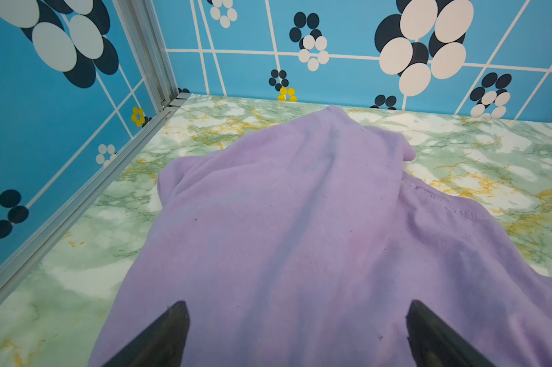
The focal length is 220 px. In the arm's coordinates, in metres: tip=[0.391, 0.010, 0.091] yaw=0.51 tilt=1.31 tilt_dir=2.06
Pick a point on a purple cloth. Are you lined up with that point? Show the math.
Purple cloth: at (299, 242)
Spot straight below the gripper: (290, 341)
Offset right in the image ≈ 0.006 m
Offset up in the image ≈ 0.056 m
Image right, in the arm's axes = (cos(yaw), sin(yaw)) = (cos(0.51), sin(0.51)) = (0.873, 0.488)
Image up, in the arm's axes = (-sin(yaw), cos(yaw)) = (-0.488, 0.873)
Move = offset right × image right + offset up × image up = 0.006 × (0.873, 0.488) + 0.056 × (-0.488, 0.873) = (-0.022, 0.052) m
Target = tip + move = (0.391, 0.010) + (-0.022, 0.052) = (0.369, 0.062) m
Length of the move = √((-0.022)² + 0.052²) = 0.056 m
Lined up (within 0.02 m)? 0.056 ≥ 0.02, so no
